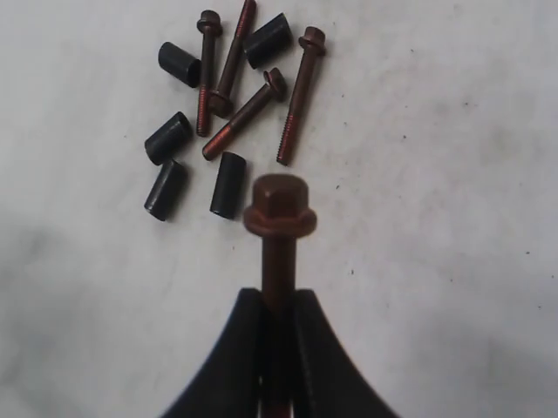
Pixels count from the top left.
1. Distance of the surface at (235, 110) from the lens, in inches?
approximately 11.8 in
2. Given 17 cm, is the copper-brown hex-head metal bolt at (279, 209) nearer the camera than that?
yep
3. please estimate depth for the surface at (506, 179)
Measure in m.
approximately 0.227 m
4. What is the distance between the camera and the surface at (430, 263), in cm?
approximately 23.2 cm
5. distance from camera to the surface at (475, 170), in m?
approximately 0.234 m
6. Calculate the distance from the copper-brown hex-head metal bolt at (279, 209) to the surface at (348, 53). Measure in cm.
approximately 20.5 cm
